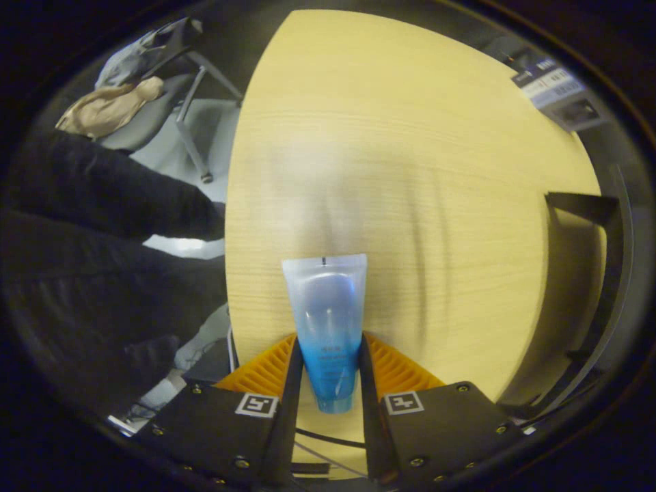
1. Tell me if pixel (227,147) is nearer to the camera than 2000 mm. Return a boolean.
true
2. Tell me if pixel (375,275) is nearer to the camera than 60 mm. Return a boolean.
false
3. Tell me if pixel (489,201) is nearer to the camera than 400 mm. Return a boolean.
true
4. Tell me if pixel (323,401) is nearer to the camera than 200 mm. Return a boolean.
true
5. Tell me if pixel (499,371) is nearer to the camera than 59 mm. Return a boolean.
false
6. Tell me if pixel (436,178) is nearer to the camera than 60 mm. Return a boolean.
false
